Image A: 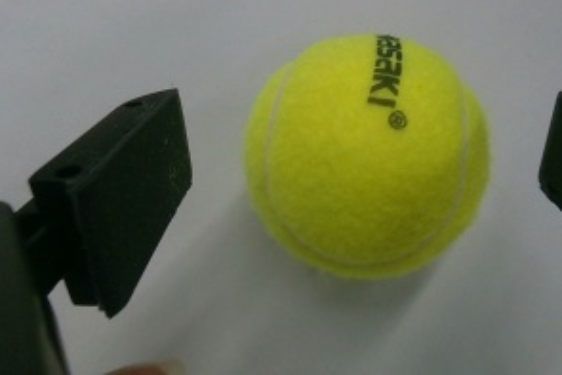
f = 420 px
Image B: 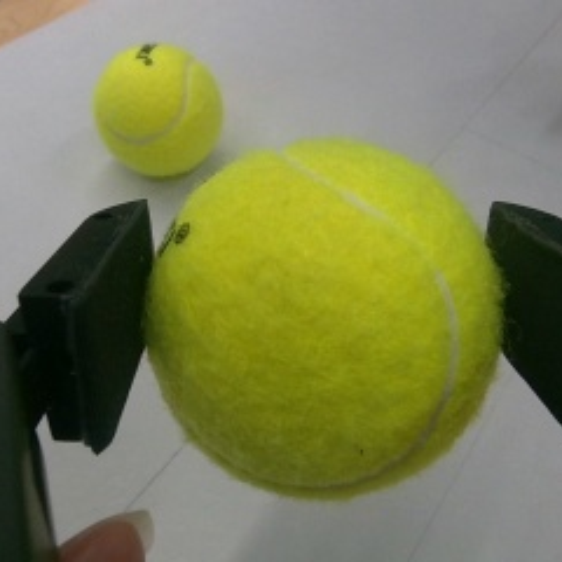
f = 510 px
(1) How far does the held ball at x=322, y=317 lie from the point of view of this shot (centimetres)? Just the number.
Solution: 8.2
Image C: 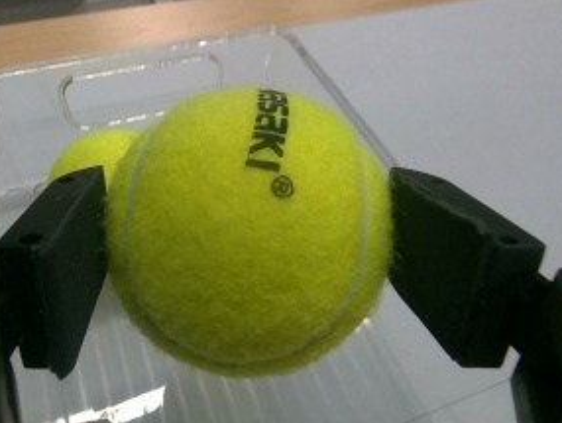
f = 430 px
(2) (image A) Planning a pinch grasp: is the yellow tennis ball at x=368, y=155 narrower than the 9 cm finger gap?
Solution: yes
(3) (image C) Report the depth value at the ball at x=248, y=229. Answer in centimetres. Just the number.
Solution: 8.6
